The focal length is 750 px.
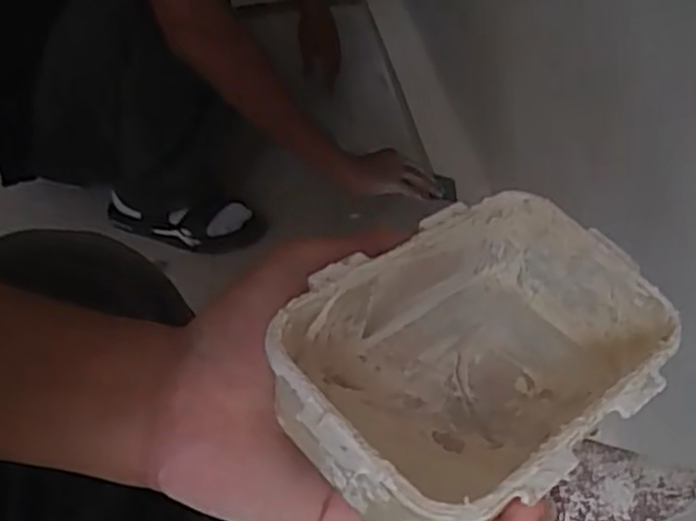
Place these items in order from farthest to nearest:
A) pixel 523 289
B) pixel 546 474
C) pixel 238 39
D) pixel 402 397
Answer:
pixel 238 39, pixel 523 289, pixel 402 397, pixel 546 474

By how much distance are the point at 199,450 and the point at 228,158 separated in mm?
919

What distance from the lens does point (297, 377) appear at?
230 mm

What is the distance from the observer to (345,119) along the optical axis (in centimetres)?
158.1

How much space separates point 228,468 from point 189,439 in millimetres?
17

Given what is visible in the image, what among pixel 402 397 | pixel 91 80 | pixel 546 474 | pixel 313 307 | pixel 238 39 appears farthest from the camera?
pixel 91 80

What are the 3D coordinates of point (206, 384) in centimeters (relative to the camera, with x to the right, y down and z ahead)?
(-4.7, 4.3, 26.4)

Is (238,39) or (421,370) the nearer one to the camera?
(421,370)

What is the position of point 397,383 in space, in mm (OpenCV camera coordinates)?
(20, 48, 289)

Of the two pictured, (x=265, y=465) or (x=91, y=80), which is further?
(x=91, y=80)

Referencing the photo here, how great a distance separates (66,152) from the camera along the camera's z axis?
1.26 meters

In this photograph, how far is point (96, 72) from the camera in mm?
1179

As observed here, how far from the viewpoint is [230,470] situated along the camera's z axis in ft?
0.88

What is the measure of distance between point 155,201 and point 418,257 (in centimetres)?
102.1

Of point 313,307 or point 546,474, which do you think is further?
point 313,307

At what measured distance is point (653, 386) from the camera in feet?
0.81

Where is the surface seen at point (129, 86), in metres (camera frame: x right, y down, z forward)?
(-0.290, -0.233, 1.141)

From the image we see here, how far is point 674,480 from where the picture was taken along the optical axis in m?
0.26

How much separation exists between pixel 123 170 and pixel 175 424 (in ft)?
3.34

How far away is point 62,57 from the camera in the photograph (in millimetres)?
1223

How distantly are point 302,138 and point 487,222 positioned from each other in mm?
802

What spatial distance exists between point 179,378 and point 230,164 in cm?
92.3

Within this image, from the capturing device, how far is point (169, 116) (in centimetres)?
112.1
